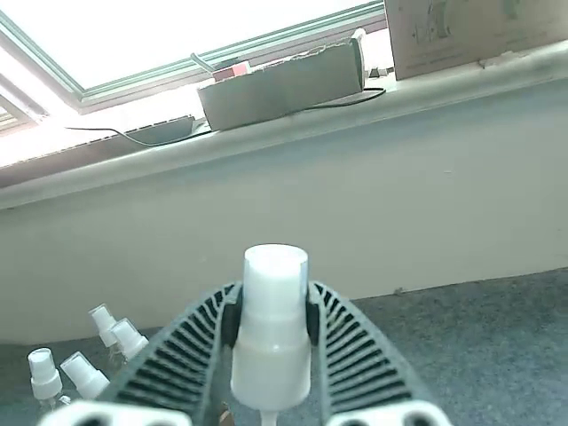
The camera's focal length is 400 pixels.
true distance point (449, 124) to point (25, 254) ... 628 millimeters.
point (10, 314) depth ... 673 millimeters.
measured depth of point (25, 254) ... 614 millimeters.
depth at point (185, 403) ... 81 millimeters.
distance from camera to point (491, 98) ... 419 millimeters.
point (10, 314) to point (236, 58) dist ... 645 millimeters.
